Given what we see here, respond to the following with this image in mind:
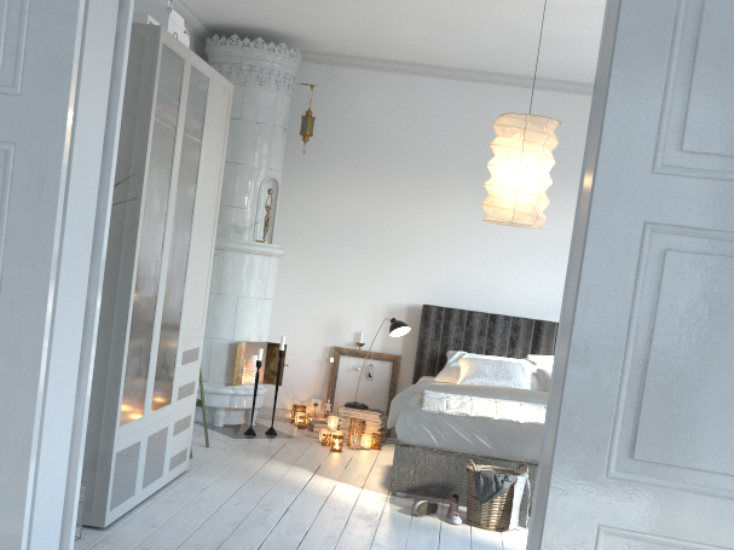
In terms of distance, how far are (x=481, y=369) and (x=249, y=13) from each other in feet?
9.32

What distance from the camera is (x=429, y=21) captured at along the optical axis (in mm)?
6707

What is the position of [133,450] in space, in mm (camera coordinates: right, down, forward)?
(-1082, 813, 4922)

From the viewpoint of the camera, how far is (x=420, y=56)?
7.84 metres

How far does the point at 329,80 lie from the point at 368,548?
4362mm

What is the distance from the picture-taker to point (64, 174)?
2.65 metres

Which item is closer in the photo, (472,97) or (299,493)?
(299,493)

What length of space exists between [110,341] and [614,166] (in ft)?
8.96

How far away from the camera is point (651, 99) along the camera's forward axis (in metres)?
2.49

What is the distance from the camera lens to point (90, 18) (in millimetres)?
2727

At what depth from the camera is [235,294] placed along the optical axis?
7.59 meters

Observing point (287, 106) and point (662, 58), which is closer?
point (662, 58)

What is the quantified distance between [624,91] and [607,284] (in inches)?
17.6

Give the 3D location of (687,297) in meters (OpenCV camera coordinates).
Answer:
(0.73, 0.05, 2.46)

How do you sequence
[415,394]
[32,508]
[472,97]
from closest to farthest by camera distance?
[32,508], [415,394], [472,97]

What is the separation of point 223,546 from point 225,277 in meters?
3.23

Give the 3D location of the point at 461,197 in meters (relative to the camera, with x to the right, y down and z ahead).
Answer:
(0.71, -0.58, 8.19)

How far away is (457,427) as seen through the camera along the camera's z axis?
6.01 meters

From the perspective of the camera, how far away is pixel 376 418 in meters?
7.76

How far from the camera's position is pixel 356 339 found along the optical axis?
827cm

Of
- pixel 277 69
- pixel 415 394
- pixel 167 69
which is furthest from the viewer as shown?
pixel 277 69

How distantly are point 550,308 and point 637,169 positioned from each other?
225 inches

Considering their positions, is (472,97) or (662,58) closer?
(662,58)
